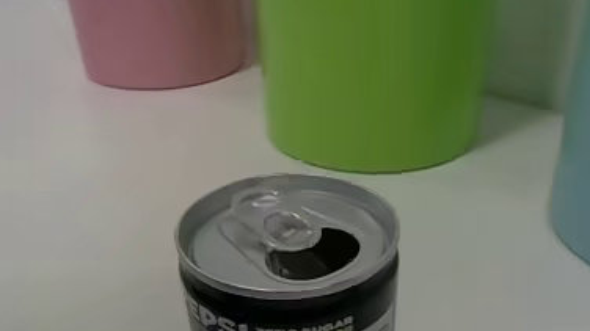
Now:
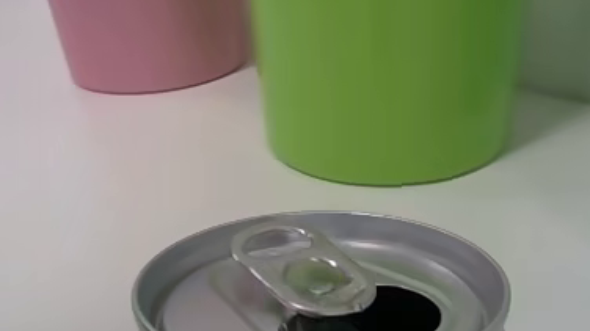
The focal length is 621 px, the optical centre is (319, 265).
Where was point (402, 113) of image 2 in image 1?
[384, 111]
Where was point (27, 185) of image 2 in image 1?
[55, 165]
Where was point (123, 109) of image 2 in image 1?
[135, 102]
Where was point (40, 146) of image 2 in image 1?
[62, 132]
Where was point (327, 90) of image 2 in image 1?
[321, 89]
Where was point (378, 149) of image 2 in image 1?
[364, 141]
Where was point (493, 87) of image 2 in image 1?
[461, 91]
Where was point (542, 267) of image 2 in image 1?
[496, 239]
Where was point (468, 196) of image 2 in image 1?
[438, 183]
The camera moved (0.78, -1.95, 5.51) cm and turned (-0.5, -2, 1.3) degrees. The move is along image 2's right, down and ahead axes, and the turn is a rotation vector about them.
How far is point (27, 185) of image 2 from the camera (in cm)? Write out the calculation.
Same point in image 1: (55, 165)
Lens distortion: small
Without the rotation = (55, 165) rotated by (0.5, 2, -1.3) degrees = (78, 167)
Disparity in x = 78 - 27 = 51 px
Pixels from centre = 78 - 319 = -241 px
Depth = (focal length * move right - pixels from centre * move ahead) / disparity = (621 * 0.78 - (-241) * 5.51) / 51 = (484.38 - (-1327.91)) / 51 = 1812.29 / 51 = 35.5 cm
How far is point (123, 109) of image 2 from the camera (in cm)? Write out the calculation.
Same point in image 1: (135, 102)
Lens distortion: small
Without the rotation = (135, 102) rotated by (0.5, 2, -1.3) degrees = (154, 102)
Disparity in x = 154 - 123 = 31 px
Pixels from centre = 154 - 319 = -165 px
Depth = (focal length * move right - pixels from centre * move ahead) / disparity = (621 * 0.78 - (-165) * 5.51) / 31 = (484.38 - (-909.15)) / 31 = 1393.53 / 31 = 45.0 cm
